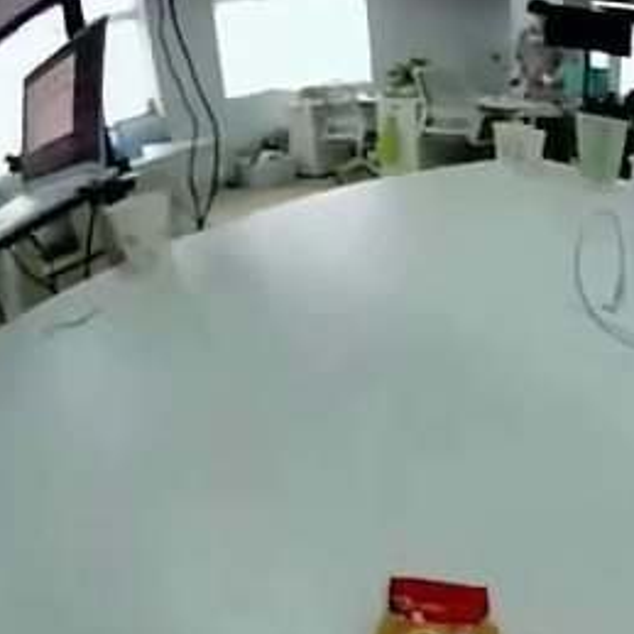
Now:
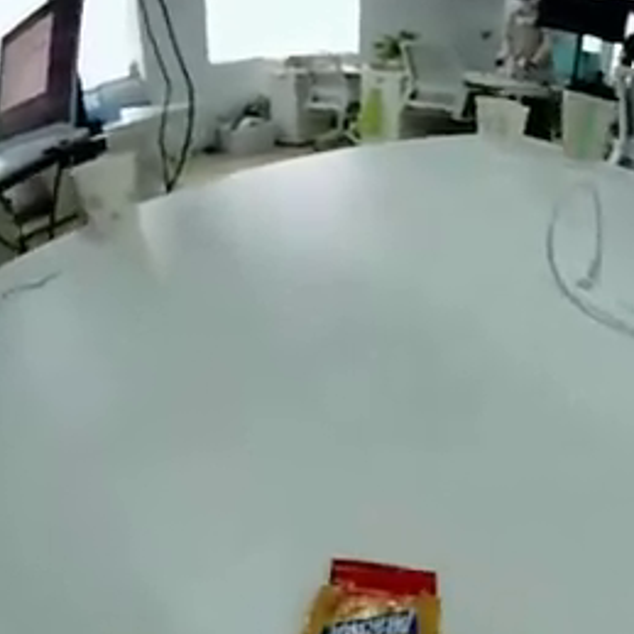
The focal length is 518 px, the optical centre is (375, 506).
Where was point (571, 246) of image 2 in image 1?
[596, 269]
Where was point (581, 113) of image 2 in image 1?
[596, 134]
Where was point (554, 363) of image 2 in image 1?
[584, 385]
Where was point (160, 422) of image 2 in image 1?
[208, 453]
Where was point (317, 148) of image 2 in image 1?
[338, 179]
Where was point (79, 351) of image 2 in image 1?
[123, 386]
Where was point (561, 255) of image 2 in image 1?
[588, 279]
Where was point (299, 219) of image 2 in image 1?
[330, 253]
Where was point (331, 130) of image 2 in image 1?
[351, 161]
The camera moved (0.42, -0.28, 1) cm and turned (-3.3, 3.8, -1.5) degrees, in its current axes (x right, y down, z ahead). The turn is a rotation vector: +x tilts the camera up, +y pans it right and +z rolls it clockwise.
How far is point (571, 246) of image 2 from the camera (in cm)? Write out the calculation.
In image 1: (596, 269)
Lens distortion: too large to triangulate
Estimated depth ≈ 39.5 cm
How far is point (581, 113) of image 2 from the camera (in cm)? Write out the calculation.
In image 1: (596, 134)
Lens distortion: too large to triangulate
Estimated depth ≈ 56.0 cm
